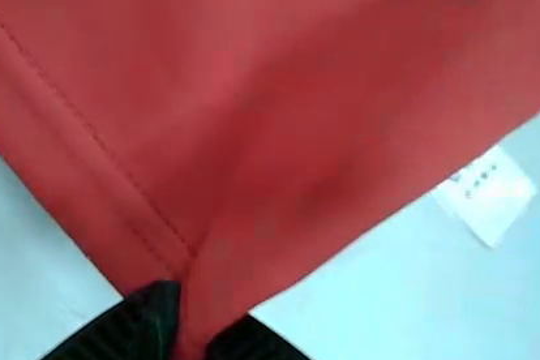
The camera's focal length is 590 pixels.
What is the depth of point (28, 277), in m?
0.167
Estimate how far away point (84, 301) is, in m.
0.172
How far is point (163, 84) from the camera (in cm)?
14.2
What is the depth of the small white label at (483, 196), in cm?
16.2
